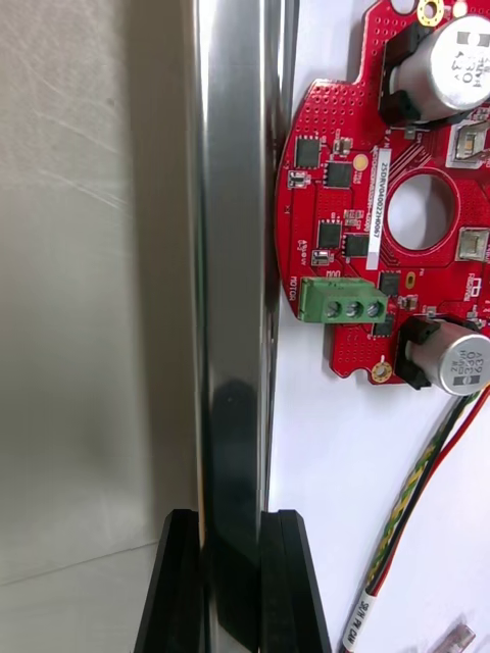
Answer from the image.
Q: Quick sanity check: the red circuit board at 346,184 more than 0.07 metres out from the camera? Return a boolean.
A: True
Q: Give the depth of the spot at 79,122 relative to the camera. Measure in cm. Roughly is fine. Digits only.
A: 8
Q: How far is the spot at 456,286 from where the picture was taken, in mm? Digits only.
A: 112
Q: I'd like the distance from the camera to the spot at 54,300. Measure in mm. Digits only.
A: 84
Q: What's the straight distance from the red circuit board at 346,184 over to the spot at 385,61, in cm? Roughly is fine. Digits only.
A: 3
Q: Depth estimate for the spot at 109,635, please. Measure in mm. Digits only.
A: 112
